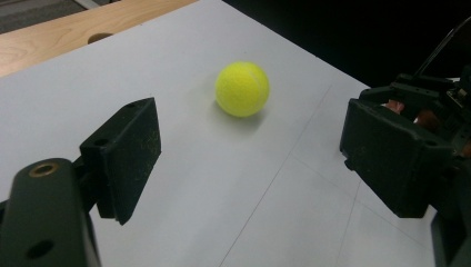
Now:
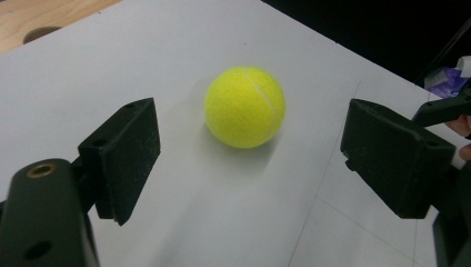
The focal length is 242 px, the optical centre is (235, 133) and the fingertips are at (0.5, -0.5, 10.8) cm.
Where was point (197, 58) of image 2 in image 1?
[209, 60]
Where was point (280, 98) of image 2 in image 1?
[266, 82]
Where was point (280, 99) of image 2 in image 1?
[265, 81]
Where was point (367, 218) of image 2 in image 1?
[327, 170]
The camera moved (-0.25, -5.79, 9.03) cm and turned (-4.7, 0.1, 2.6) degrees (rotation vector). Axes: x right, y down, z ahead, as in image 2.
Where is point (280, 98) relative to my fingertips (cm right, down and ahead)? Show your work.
In image 1: (266, 82)
Lens distortion: small
Without the rotation = (266, 82) rotated by (4.7, -0.1, -2.6) degrees = (263, 59)
Disparity in y = 59 - 98 = -39 px
Pixels from centre = 59 - 133 = -74 px
Depth = (focal length * move down - pixels from centre * move ahead) / disparity = (242 * (-5.79) - (-74) * 9.03) / (-39) = (-1401.18 - (-668.22)) / (-39) = -732.96 / (-39) = 18.8 cm
Right of the camera = (x - centre x) * depth / focal length = (280 - 235) * 18.8 / 242 = 3.5 cm
Down from the camera = (y - centre y) * depth / focal length = (98 - 133) * 18.8 / 242 = -2.7 cm
Offset = (right, down, depth) - fingertips = (3.5, -2.7, 18.8) - (0.5, -0.5, 10.8) = (3.0, -2.2, 8.0) cm
Is that point where the fingertips would close? no
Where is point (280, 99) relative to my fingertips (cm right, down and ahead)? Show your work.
In image 1: (265, 81)
Lens distortion: small
Without the rotation = (265, 81) rotated by (4.7, -0.1, -2.6) degrees = (262, 58)
Disparity in y = 58 - 99 = -41 px
Pixels from centre = 58 - 133 = -75 px
Depth = (focal length * move down - pixels from centre * move ahead) / disparity = (242 * (-5.79) - (-75) * 9.03) / (-41) = (-1401.18 - (-677.25)) / (-41) = -723.93 / (-41) = 17.7 cm
Right of the camera = (x - centre x) * depth / focal length = (280 - 235) * 17.7 / 242 = 3.3 cm
Down from the camera = (y - centre y) * depth / focal length = (99 - 133) * 17.7 / 242 = -2.5 cm
Offset = (right, down, depth) - fingertips = (3.3, -2.5, 17.7) - (0.5, -0.5, 10.8) = (2.8, -2.0, 6.9) cm
Is that point where the fingertips would close? no
